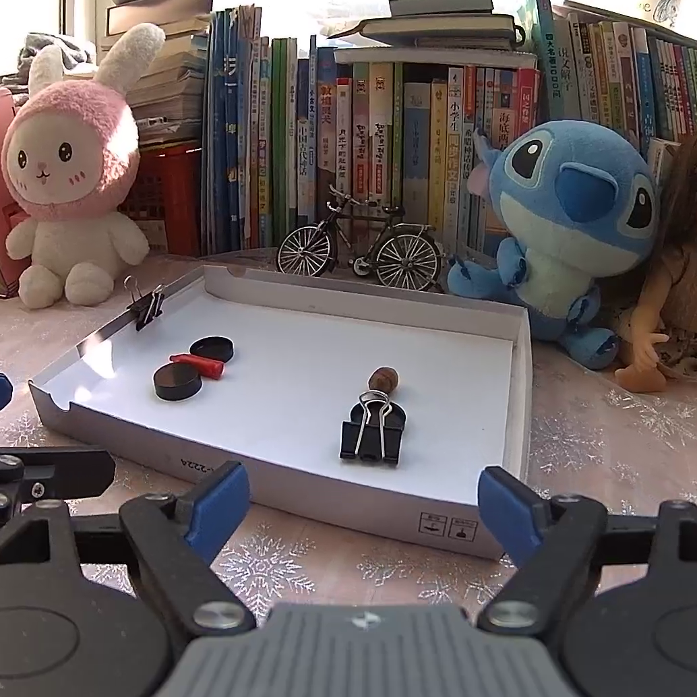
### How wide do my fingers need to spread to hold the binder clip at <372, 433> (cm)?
It measures about 3.4cm.

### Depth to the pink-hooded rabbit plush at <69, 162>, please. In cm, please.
It's about 39.7cm away.

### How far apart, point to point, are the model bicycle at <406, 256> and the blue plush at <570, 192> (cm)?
Somewhere around 19.8cm.

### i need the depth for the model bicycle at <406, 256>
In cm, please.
49.9cm.

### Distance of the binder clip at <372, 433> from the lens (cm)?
The depth is 27.9cm.

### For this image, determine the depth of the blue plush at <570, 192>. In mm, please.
336mm, roughly.

